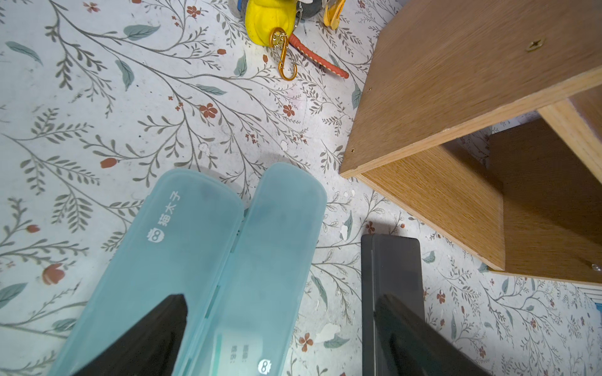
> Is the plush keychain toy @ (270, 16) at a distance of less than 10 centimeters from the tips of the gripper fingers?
no
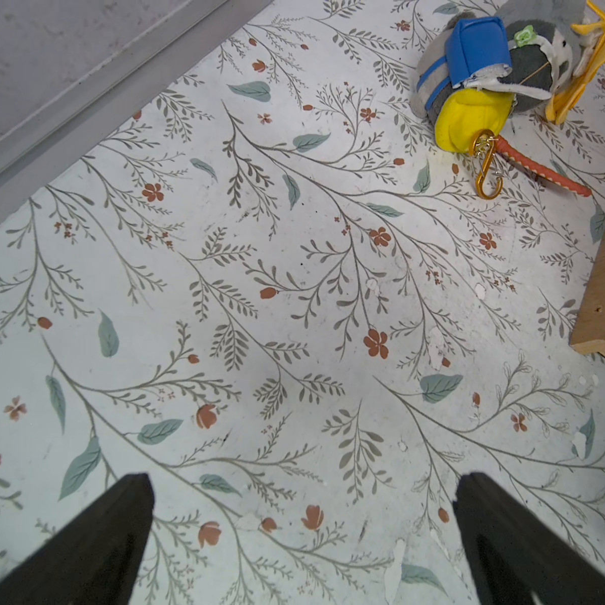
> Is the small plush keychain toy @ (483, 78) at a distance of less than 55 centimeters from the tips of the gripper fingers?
yes
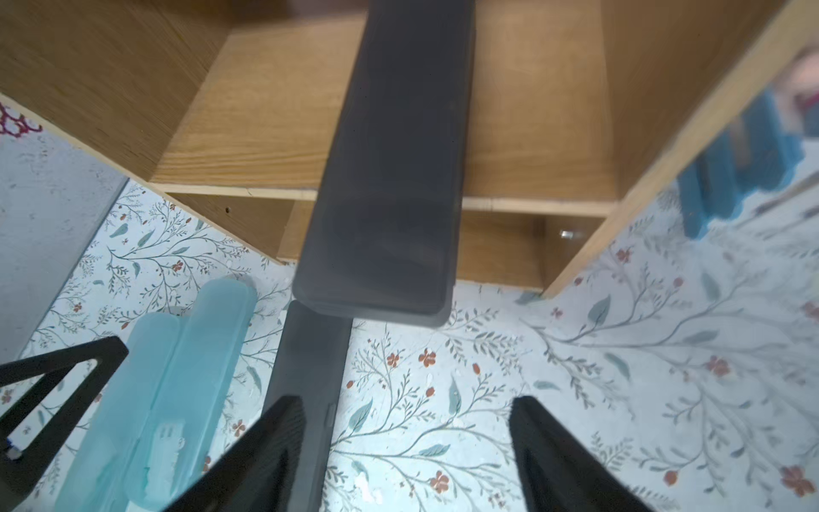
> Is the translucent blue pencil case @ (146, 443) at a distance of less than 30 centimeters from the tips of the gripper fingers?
no
